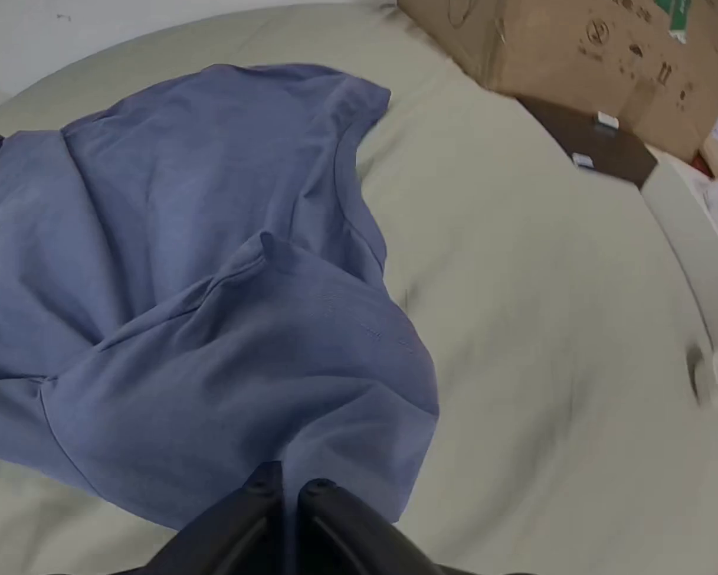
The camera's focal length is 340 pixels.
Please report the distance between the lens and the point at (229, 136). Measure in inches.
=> The point at (229, 136) sits about 10.7 in away.
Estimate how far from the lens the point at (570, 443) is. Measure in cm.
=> Roughly 16.1 cm.
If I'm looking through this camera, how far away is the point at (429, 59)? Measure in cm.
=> The point at (429, 59) sits about 44.4 cm away.
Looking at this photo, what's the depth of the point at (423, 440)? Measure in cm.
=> 15.5 cm from the camera.
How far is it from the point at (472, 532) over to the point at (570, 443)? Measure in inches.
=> Close to 3.1 in.
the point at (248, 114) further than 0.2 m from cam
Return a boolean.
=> true
